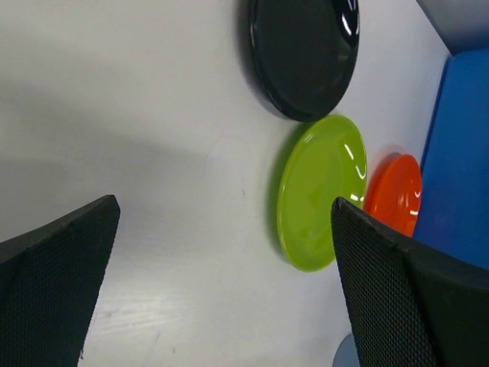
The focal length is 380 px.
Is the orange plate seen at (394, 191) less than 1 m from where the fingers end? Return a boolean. True
